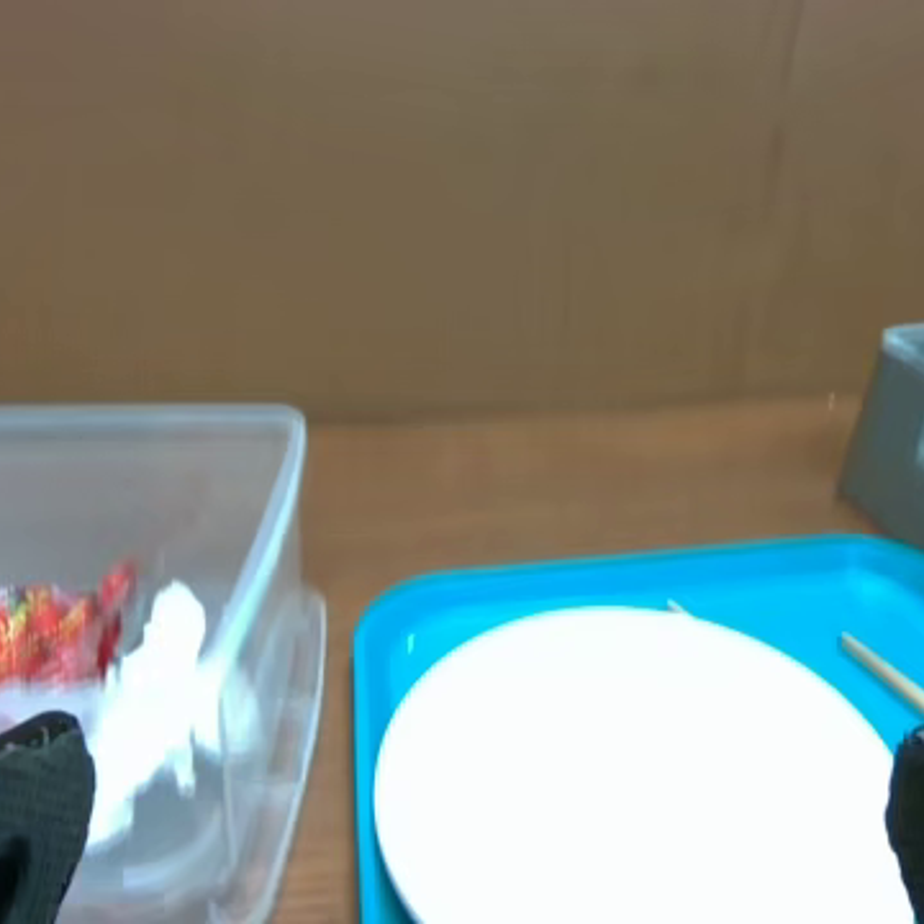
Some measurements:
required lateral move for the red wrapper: Left.
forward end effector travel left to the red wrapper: 17 cm.
